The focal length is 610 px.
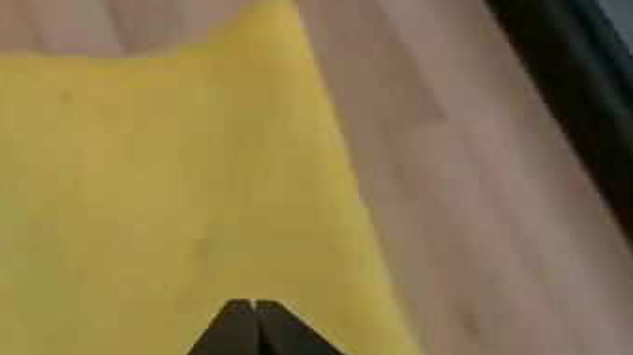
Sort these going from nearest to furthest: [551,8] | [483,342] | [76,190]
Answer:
[76,190], [483,342], [551,8]

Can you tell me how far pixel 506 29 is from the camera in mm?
236

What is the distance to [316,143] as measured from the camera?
171 mm

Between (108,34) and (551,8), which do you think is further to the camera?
(551,8)

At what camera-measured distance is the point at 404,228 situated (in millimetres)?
195

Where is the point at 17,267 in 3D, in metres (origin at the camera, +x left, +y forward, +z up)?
(0.076, 0.145, -0.023)

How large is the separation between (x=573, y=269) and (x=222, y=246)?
0.113 m

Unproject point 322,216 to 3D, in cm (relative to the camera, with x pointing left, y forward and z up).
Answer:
(-0.1, 16.6, -1.1)

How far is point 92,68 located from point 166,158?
3.9 cm

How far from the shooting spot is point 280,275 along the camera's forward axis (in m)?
0.160

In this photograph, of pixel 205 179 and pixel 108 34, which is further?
pixel 108 34

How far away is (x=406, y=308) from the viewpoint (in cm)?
18.4

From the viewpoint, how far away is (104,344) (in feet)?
0.471

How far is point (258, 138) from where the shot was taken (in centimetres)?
17.2

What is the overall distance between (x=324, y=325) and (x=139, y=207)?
58 mm

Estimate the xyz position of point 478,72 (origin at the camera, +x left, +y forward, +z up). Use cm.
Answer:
(-5.4, 22.6, 3.6)

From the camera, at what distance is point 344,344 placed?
0.155 m

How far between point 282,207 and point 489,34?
11.4 cm

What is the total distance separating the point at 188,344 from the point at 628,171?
0.490 feet

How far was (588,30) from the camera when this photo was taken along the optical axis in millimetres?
221

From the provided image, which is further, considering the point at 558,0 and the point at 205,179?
the point at 558,0

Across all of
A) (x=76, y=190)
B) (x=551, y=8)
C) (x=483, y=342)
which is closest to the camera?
(x=76, y=190)

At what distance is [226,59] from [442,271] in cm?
9.1
